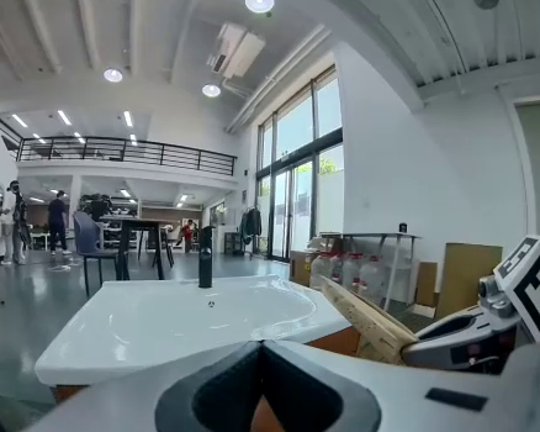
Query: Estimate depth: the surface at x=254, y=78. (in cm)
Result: 488.2 cm
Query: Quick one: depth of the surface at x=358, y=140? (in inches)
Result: 106.4 in
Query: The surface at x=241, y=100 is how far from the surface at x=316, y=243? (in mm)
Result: 5623 mm
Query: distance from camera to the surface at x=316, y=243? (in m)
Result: 2.812 m
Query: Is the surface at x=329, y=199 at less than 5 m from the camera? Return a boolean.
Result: true
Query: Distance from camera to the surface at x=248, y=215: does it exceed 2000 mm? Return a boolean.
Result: true
